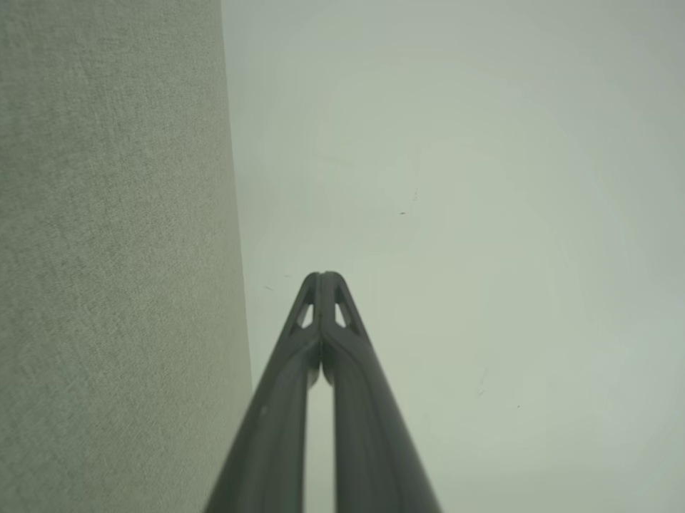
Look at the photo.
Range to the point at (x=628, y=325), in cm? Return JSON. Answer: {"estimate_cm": 63.9}
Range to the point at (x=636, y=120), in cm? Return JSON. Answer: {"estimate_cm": 48.8}
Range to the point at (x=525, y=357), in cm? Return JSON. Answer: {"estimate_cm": 69.8}
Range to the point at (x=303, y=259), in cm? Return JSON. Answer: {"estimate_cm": 64.2}
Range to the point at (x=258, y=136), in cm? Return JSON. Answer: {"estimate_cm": 52.5}
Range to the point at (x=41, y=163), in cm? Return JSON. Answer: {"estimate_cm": 10.9}
